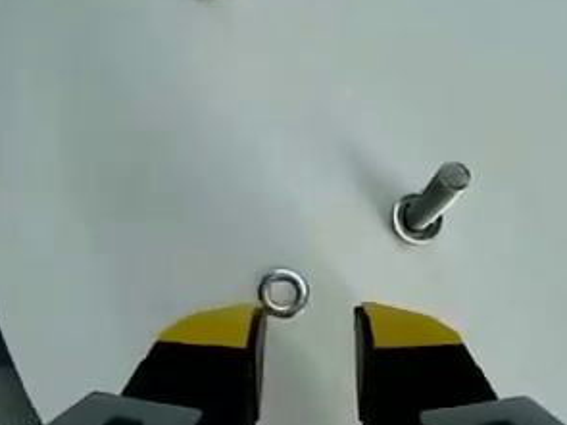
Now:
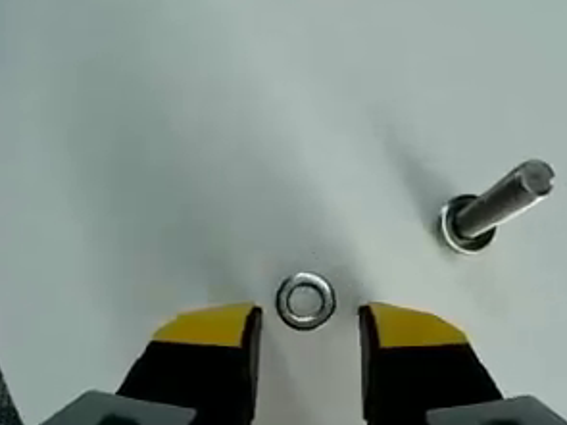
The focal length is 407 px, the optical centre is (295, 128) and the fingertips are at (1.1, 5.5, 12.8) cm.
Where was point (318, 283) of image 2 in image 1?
[293, 277]
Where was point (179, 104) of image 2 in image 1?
[161, 130]
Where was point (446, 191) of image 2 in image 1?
[396, 191]
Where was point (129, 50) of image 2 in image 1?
[114, 85]
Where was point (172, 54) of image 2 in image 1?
[152, 87]
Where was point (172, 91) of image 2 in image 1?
[154, 119]
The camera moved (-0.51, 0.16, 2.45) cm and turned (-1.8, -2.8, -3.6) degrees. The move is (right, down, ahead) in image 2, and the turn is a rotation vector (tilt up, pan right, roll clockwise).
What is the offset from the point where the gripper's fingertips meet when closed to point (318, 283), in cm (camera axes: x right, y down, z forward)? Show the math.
In image 1: (293, 277)
Lens distortion: small
Without the rotation = (293, 277) rotated by (1.8, 2.8, 3.6) degrees = (304, 263)
Parallax in y = 263 - 283 = -20 px
Pixels from centre = 263 - 128 = 135 px
Depth = (focal length * move down - pixels from centre * move ahead) / parallax = (407 * 0.16 - 135 * 2.45) / (-20) = (65.12 - 330.75) / (-20) = -265.63 / (-20) = 13.3 cm
Right of the camera ~ 0.8 cm
Down from the camera ~ 5.4 cm
Offset = (right, down, depth) - fingertips = (0.8, 5.4, 13.3) - (1.1, 5.5, 12.8) = (-0.3, -0.1, 0.5) cm
Between the fingers? maybe
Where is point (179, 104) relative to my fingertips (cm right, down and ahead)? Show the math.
In image 1: (161, 130)
Lens distortion: small
Without the rotation = (161, 130) rotated by (1.8, 2.8, 3.6) degrees = (183, 110)
Parallax in y = 110 - 104 = 6 px, too small to triangulate
Estimated depth ~ 16.0 cm
Right of the camera = (x - centre x) * depth / focal length = (179 - 295) * 16.0 / 407 = -4.6 cm
Down from the camera = (y - centre y) * depth / focal length = (104 - 128) * 16.0 / 407 = -0.9 cm
Offset = (right, down, depth) - fingertips = (-4.6, -0.9, 16.0) - (1.1, 5.5, 12.8) = (-5.7, -6.4, 3.2) cm
Between the fingers? no
